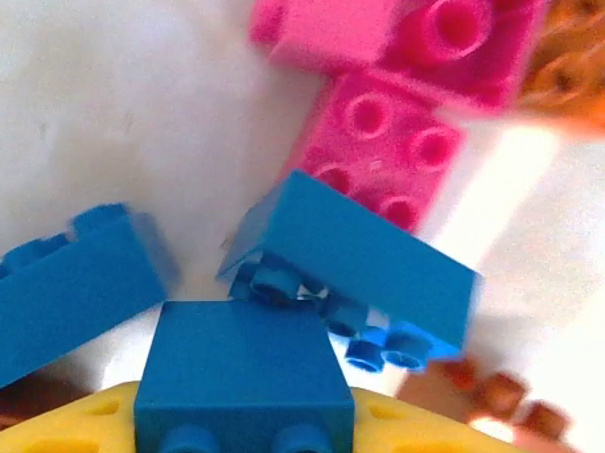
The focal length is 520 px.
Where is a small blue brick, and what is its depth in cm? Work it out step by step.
Pixel: (311, 239)
Edge pixels: (332, 330), (380, 217)
Apparent size = √((380 - 332)² + (330 - 217)²) = 123 px
Physical size ≈ 2.5 cm
Distance from the camera = focal length × physical size / apparent size = 520 × 2.5 / 123 = 10.6 cm
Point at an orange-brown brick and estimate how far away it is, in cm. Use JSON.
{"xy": [587, 82], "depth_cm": 11.3}
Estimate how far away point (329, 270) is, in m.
0.101
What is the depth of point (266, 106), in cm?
13.0
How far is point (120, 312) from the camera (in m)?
0.105
